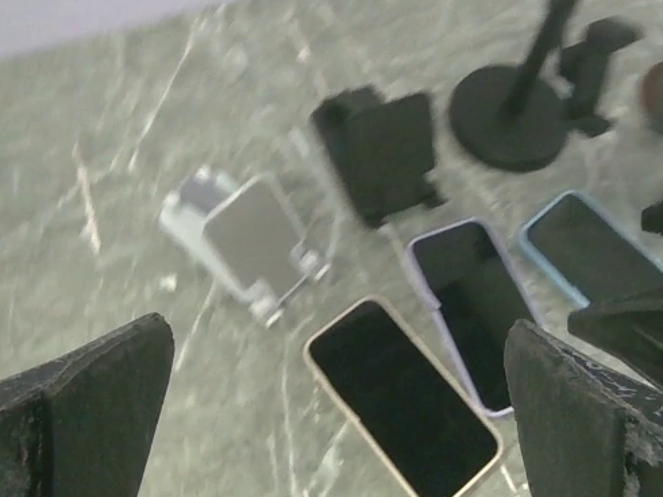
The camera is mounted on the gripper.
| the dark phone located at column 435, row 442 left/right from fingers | 5.8 centimeters to the right |
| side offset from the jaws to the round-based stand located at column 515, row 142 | 13.8 centimeters to the right |
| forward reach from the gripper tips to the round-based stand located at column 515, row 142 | 31.8 centimeters |
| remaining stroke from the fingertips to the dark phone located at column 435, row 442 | 7.5 centimeters |
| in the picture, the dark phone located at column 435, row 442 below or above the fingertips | below |
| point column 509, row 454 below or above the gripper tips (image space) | below |
